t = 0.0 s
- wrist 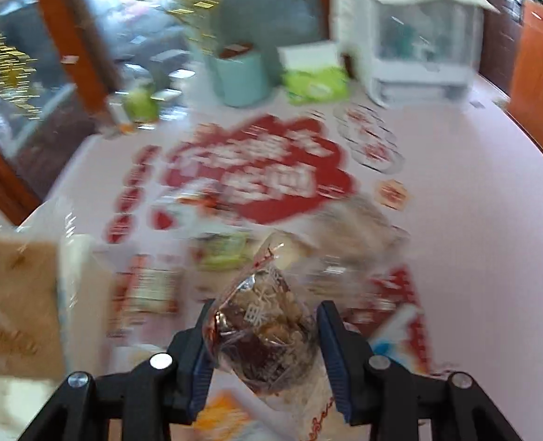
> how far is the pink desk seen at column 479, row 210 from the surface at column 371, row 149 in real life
~20.5 cm.
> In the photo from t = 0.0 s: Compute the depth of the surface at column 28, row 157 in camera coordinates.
~96.6 cm.
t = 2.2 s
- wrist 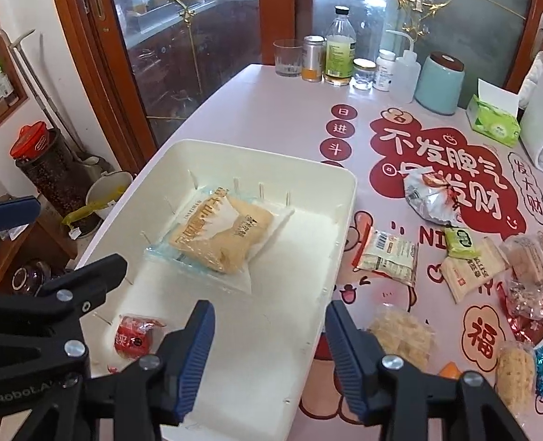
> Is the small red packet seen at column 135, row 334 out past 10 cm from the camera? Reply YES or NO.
YES.
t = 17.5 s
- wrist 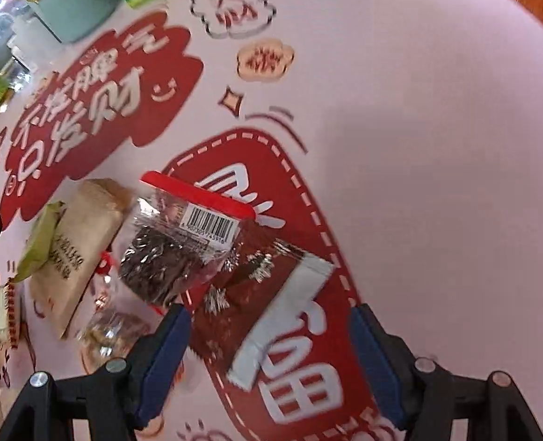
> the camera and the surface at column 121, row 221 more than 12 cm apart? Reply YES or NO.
YES.
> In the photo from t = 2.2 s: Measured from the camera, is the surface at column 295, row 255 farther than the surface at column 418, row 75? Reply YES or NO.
NO.
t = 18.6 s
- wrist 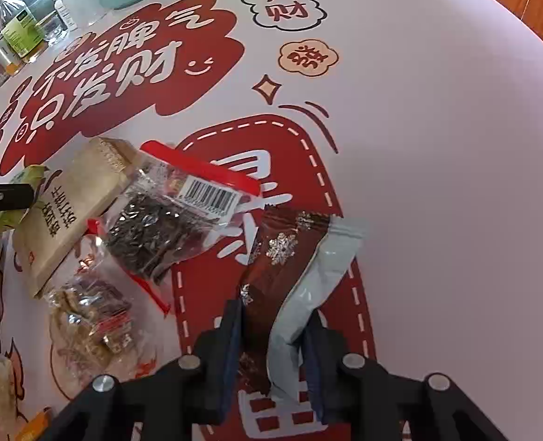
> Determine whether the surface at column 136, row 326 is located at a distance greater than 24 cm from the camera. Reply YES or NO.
NO.
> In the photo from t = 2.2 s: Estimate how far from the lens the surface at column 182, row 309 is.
~30.7 cm.
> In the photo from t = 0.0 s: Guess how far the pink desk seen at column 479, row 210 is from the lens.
~33.8 cm.
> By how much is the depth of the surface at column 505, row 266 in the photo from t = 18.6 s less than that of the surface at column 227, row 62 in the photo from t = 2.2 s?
67.1 cm.
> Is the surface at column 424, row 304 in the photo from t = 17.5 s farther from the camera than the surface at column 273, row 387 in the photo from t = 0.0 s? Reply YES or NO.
YES.
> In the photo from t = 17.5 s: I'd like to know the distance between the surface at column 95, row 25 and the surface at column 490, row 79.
~55.7 cm.
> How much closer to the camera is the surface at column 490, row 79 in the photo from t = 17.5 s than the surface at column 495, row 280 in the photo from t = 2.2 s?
14.2 cm.
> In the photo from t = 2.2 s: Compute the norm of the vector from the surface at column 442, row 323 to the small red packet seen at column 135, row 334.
~35.2 cm.
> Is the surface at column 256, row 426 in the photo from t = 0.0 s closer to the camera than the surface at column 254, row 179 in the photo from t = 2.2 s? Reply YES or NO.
YES.
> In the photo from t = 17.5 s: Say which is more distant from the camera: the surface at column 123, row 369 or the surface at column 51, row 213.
The surface at column 51, row 213.
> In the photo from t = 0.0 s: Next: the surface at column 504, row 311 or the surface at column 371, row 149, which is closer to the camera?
The surface at column 504, row 311.
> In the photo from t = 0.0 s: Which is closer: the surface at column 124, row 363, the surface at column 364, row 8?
The surface at column 124, row 363.
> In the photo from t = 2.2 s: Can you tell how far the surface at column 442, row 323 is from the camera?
~28.4 cm.
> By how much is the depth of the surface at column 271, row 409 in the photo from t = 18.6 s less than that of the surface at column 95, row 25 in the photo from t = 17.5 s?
22.1 cm.
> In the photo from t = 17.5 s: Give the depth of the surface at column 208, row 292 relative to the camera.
~14.4 cm.
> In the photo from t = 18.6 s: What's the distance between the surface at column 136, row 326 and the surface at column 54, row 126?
~24.0 cm.
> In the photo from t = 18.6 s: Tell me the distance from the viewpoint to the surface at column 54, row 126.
~22.7 cm.
